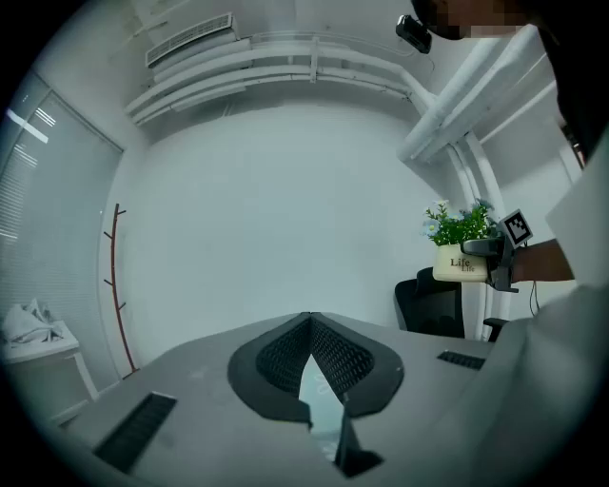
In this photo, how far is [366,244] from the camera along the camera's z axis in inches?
33.60

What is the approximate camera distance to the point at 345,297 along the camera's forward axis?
2.626 ft

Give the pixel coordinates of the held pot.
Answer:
(459, 263)

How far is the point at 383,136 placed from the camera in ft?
3.29

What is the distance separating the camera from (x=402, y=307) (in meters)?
0.73

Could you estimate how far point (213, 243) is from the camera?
813 mm

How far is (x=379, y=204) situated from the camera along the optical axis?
2.944 feet

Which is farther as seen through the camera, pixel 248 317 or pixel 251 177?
pixel 251 177

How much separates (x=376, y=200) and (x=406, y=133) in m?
0.94

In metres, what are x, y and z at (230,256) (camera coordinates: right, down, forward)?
(-0.449, 0.091, 0.808)

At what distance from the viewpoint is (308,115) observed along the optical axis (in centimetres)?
100.5

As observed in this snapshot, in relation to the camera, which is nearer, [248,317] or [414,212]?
[248,317]

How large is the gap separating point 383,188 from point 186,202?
141.6 cm

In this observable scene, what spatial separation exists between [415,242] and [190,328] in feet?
5.38

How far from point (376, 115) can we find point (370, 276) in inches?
58.79

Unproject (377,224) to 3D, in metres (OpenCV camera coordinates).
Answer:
(0.470, -0.113, 0.877)

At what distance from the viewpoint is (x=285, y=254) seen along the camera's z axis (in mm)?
826
